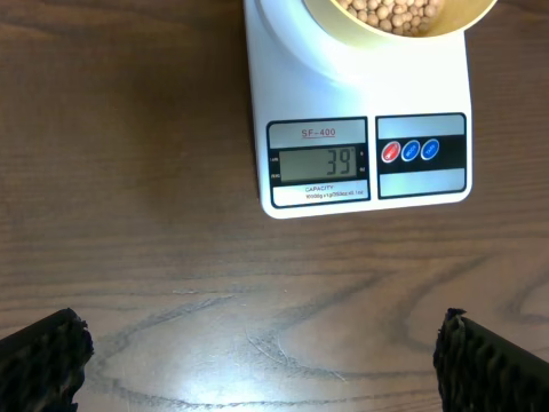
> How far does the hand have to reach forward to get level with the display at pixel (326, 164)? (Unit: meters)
0.159 meters
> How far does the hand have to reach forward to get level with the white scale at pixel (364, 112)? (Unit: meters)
0.175 meters
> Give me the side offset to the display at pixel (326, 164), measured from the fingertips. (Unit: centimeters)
right by 3.9 centimeters
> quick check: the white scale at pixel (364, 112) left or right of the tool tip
right
